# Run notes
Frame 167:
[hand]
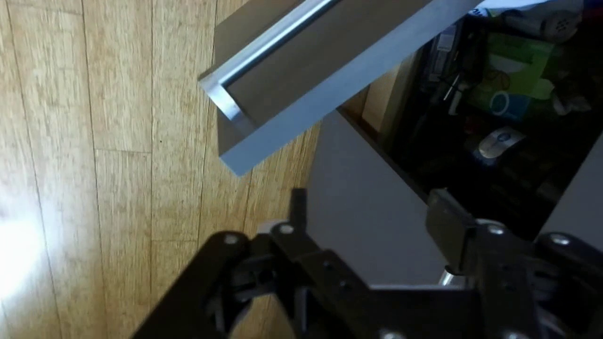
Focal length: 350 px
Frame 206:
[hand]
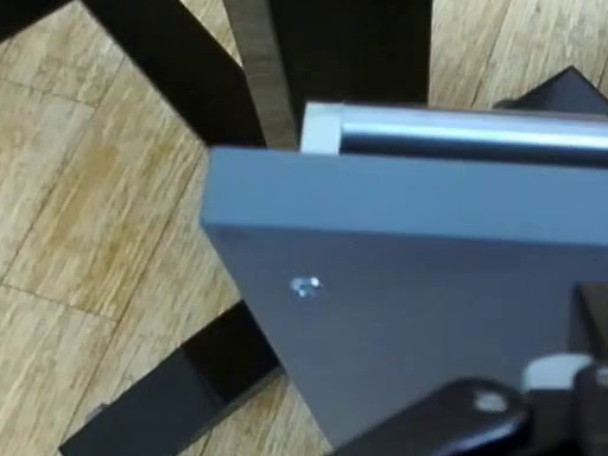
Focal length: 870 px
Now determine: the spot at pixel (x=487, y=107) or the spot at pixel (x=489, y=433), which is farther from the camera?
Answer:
the spot at pixel (x=487, y=107)
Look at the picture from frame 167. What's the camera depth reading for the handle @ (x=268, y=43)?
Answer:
roughly 0.220 m
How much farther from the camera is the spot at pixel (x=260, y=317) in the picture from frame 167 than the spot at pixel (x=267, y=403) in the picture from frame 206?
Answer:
0.441 m
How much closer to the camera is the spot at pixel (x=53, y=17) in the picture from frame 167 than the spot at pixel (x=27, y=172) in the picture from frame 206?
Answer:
0.293 m
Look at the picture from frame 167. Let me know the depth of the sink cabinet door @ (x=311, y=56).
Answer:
roughly 0.218 m
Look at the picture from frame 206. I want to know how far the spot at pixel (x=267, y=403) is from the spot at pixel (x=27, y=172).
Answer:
roughly 0.377 m
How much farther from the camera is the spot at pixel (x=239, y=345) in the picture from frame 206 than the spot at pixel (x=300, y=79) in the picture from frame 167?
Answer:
0.576 m
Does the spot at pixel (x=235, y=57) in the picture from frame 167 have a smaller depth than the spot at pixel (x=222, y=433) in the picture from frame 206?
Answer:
yes
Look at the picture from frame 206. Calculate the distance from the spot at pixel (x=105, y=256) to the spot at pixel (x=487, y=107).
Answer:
roughly 0.456 m
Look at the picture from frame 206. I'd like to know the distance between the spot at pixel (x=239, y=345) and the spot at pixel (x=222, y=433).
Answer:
roughly 0.148 m
